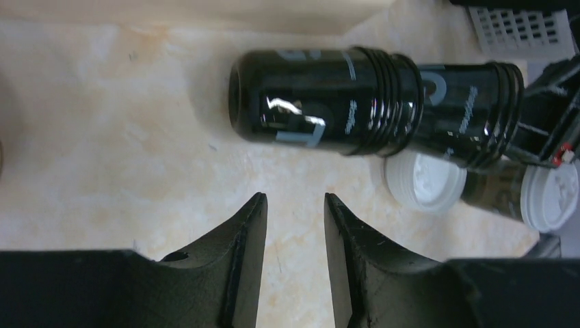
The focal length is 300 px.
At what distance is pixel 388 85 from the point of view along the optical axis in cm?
20.1

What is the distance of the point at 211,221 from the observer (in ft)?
0.782

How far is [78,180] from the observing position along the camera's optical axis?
0.630 ft

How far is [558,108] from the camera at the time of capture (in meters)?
0.254

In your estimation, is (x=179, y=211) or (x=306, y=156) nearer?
(x=179, y=211)

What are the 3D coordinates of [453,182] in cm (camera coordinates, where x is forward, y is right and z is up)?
(33.6, 18.2, -2.1)

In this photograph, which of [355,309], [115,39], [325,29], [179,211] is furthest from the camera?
[325,29]

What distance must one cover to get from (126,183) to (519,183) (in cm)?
38.6

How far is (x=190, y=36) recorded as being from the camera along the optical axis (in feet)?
0.719

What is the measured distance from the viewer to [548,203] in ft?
1.035

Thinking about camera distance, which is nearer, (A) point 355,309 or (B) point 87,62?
(A) point 355,309

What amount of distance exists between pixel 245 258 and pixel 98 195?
163mm

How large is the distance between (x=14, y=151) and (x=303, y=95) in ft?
0.583

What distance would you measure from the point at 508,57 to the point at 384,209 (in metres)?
0.259

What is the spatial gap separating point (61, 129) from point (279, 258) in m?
0.194

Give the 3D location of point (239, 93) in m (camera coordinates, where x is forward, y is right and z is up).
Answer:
(0.189, -0.036, 0.045)

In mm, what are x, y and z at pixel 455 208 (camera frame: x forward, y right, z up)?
(405, 221, -61)

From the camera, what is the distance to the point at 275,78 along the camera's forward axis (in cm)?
18.5

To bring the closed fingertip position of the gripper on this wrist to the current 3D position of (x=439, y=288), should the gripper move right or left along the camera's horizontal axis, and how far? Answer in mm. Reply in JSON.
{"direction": "right", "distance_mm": 19}

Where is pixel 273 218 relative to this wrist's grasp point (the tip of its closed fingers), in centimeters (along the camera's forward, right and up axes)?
(11.7, -2.0, -3.0)

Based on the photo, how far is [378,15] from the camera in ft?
1.014

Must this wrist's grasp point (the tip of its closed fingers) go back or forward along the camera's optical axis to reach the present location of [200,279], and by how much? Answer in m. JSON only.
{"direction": "back", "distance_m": 0.102}

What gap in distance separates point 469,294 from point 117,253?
0.040 m

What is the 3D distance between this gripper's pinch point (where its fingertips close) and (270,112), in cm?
6.4

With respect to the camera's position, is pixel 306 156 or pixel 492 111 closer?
pixel 492 111

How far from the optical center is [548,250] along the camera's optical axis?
0.574 m

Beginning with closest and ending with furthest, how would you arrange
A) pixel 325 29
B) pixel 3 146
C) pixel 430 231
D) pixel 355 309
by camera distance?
1. pixel 355 309
2. pixel 3 146
3. pixel 325 29
4. pixel 430 231
